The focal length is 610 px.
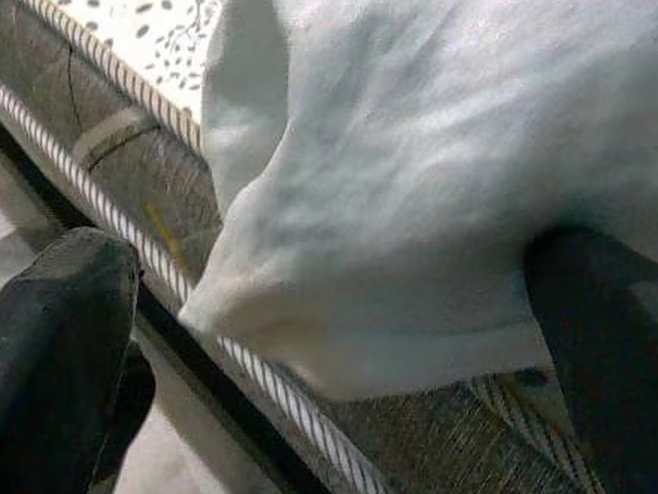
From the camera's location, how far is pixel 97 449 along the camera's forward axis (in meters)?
0.08

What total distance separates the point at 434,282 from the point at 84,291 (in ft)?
0.17

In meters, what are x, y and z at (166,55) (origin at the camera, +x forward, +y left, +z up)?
(0.258, 0.071, 0.083)

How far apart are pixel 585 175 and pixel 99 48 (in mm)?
242

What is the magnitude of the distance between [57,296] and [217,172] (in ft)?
0.24

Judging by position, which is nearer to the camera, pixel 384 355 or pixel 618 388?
pixel 618 388

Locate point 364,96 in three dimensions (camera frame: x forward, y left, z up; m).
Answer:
(0.091, -0.005, 0.023)

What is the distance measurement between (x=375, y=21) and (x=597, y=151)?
0.04m

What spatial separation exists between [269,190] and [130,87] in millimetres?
178

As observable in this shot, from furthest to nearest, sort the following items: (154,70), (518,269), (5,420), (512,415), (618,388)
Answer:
(154,70)
(512,415)
(518,269)
(618,388)
(5,420)

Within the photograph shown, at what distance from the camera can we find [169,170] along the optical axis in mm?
236

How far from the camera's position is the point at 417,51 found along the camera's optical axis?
3.45 inches

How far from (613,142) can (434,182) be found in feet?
0.08

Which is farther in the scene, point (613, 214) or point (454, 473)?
point (454, 473)

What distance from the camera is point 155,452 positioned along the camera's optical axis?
23.24 inches

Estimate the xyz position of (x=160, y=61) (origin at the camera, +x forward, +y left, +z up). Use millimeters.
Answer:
(257, 73, 80)

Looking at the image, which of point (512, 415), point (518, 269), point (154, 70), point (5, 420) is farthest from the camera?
point (154, 70)

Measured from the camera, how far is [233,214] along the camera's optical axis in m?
0.11

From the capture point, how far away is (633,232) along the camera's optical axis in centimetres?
9.0

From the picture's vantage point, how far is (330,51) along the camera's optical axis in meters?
0.09

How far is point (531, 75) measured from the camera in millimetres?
81

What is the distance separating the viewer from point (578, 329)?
8.8 centimetres
